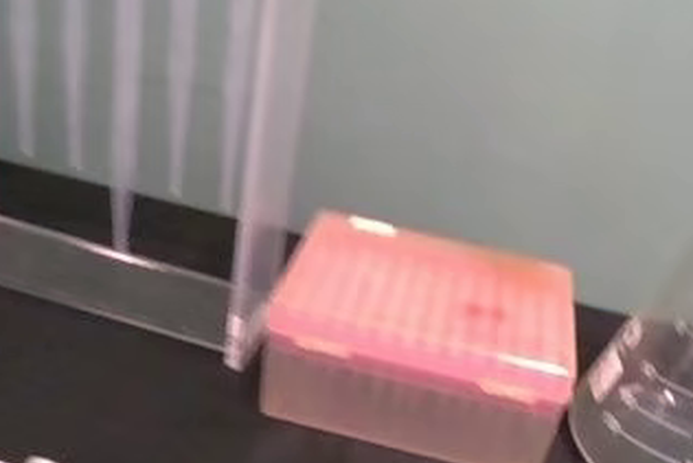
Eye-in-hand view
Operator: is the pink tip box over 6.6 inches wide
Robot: No.
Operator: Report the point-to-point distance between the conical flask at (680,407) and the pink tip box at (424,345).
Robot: 3.8 inches.
